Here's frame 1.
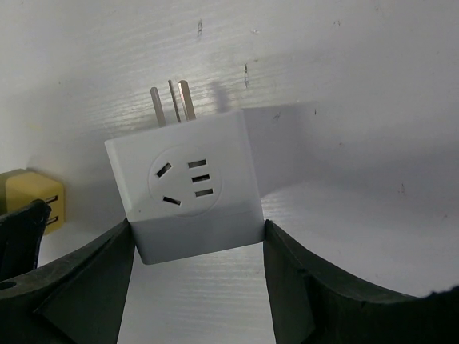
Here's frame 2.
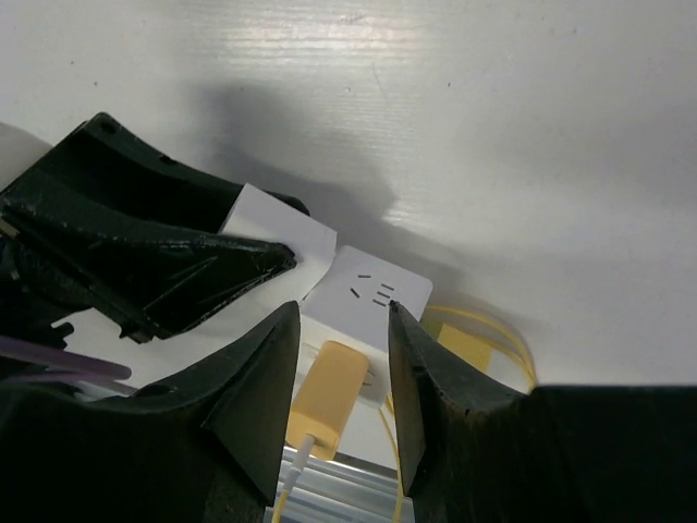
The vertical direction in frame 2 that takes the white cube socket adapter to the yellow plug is down.
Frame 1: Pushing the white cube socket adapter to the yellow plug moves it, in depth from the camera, farther
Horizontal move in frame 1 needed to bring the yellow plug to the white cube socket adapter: right.
